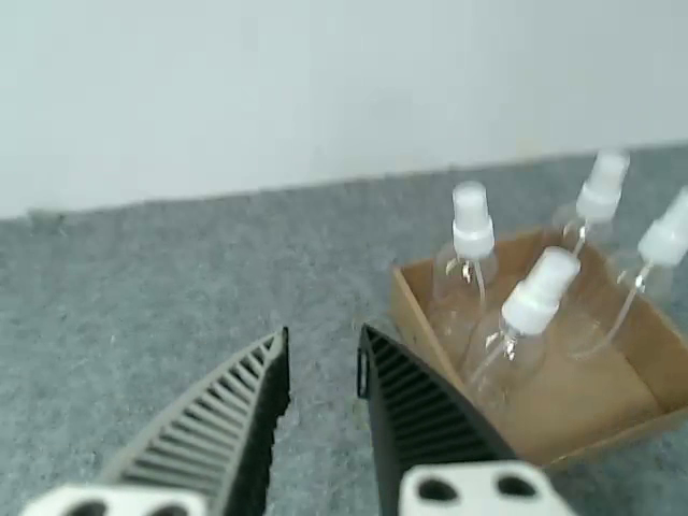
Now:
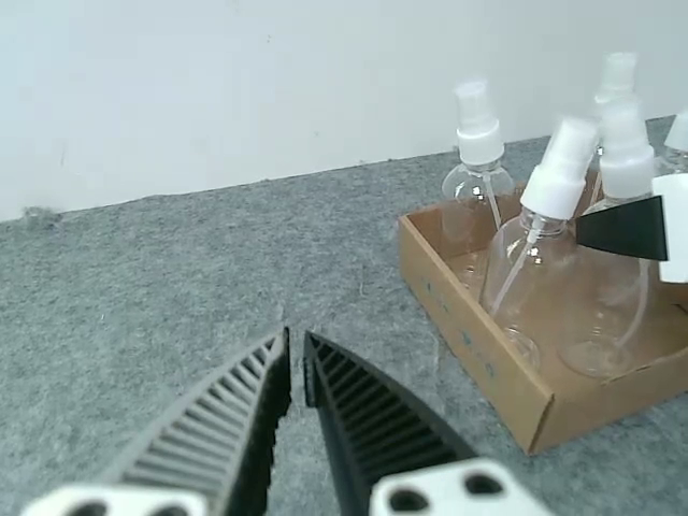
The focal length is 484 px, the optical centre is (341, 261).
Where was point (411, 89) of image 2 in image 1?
[412, 112]
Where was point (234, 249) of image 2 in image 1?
[235, 270]
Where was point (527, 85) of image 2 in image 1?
[525, 112]
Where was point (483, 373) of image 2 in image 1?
hidden
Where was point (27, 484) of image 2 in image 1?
hidden
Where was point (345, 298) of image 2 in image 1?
[338, 332]
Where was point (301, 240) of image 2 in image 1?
[299, 263]
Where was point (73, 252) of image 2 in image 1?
[79, 261]
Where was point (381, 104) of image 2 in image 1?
[381, 124]
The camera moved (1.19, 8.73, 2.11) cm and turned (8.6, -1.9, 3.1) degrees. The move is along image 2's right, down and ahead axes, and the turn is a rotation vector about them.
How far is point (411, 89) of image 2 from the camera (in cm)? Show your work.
Match in image 1: (412, 112)
Lens distortion: small
Without the rotation = (412, 112) rotated by (-8.6, 1.9, -3.1) degrees = (420, 184)
Disparity in y = 184 - 89 = 95 px
Pixels from centre = 184 - 261 = -77 px
Depth = (focal length · move down - pixels from centre · move ahead) / disparity = (484 · 8.73 - (-77) · 2.11) / 95 = (4225.32 - (-162.47)) / 95 = 4387.79 / 95 = 46.2 cm
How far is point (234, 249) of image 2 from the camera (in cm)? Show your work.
Match in image 1: (235, 270)
Lens distortion: small
Without the rotation = (235, 270) rotated by (-8.6, 1.9, -3.1) degrees = (253, 348)
Disparity in y = 348 - 249 = 99 px
Pixels from centre = 348 - 261 = 87 px
Depth = (focal length · move down - pixels from centre · move ahead) / disparity = (484 · 8.73 - 87 · 2.11) / 99 = (4225.32 - 183.57) / 99 = 4041.75 / 99 = 40.8 cm
